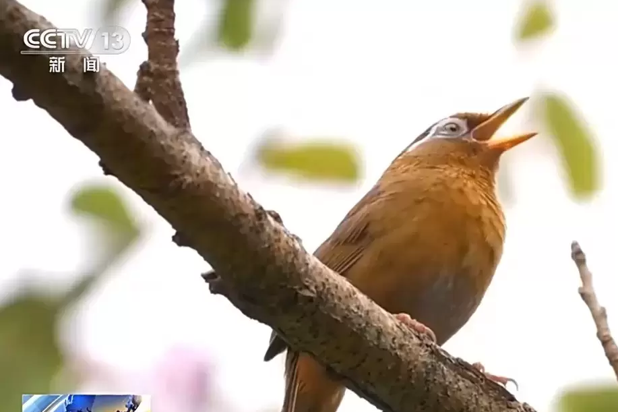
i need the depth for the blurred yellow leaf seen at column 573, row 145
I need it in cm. Approximately 60.8 cm
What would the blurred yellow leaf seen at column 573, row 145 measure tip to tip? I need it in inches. Approximately 2.2 in
